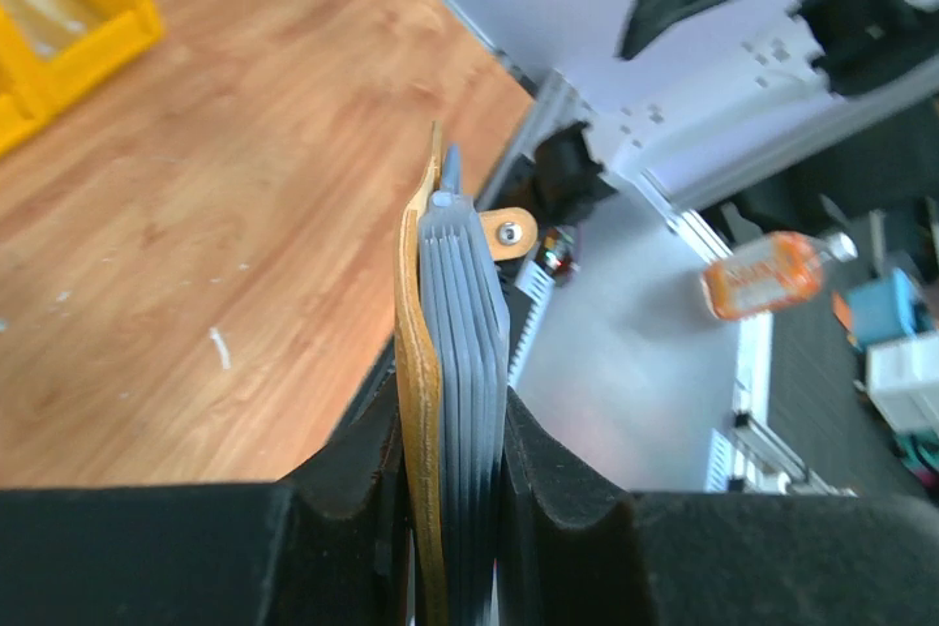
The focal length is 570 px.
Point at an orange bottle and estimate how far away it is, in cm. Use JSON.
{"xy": [768, 277], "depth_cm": 81.0}
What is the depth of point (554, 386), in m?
0.633
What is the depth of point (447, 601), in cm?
9.5
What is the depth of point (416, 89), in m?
0.651
